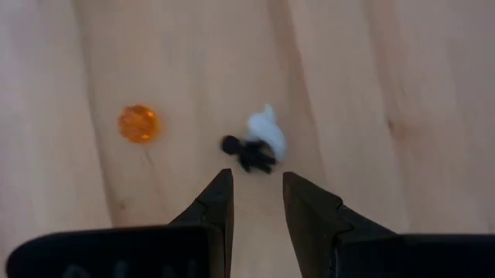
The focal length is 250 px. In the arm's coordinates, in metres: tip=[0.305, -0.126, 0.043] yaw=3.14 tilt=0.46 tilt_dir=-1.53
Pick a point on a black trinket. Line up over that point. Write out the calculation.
Black trinket: at (247, 151)
Spot straight below the gripper: (267, 180)
Gap right in the image ≈ -0.012 m
Gap up in the image ≈ 0.018 m
Image right, in the arm's axes = (cos(yaw), sin(yaw)) = (cos(3.14), sin(3.14)) = (-1.000, 0.002)
Image up, in the arm's axes = (-sin(yaw), cos(yaw)) = (-0.002, -1.000)
Move = gap right · image right + gap up · image up = -0.012 · (-1.000, 0.002) + 0.018 · (-0.002, -1.000) = (0.012, -0.018) m
New position = tip + move = (0.305, -0.126) + (0.012, -0.018) = (0.317, -0.144) m
Length of the move = √(0.012² + (-0.018)²) = 0.022 m
Already lined up (within 0.02 m)? 0.022 ≥ 0.02, so no
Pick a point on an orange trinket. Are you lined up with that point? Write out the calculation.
Orange trinket: at (138, 123)
Spot straight below the gripper: (267, 180)
Gap right in the image ≈ -0.078 m
Gap up in the image ≈ 0.035 m
Image right, in the arm's axes = (cos(yaw), sin(yaw)) = (cos(3.14), sin(3.14)) = (-1.000, 0.002)
Image up, in the arm's axes = (-sin(yaw), cos(yaw)) = (-0.002, -1.000)
Move = gap right · image right + gap up · image up = -0.078 · (-1.000, 0.002) + 0.035 · (-0.002, -1.000) = (0.078, -0.035) m
New position = tip + move = (0.305, -0.126) + (0.078, -0.035) = (0.383, -0.161) m
Length of the move = √(0.078² + (-0.035)²) = 0.085 m
Lined up (within 0.02 m)? 0.085 ≥ 0.02, so no
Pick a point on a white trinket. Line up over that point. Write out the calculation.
White trinket: at (267, 133)
Spot straight below the gripper: (267, 180)
Gap right in the image ≈ 0.001 m
Gap up in the image ≈ 0.029 m
Image right, in the arm's axes = (cos(yaw), sin(yaw)) = (cos(3.14), sin(3.14)) = (-1.000, 0.002)
Image up, in the arm's axes = (-sin(yaw), cos(yaw)) = (-0.002, -1.000)
Move = gap right · image right + gap up · image up = 0.001 · (-1.000, 0.002) + 0.029 · (-0.002, -1.000) = (-0.001, -0.029) m
New position = tip + move = (0.305, -0.126) + (-0.001, -0.029) = (0.304, -0.155) m
Length of the move = √((-0.001)² + (-0.029)²) = 0.029 m
Already lined up (within 0.02 m)? 0.029 ≥ 0.02, so no
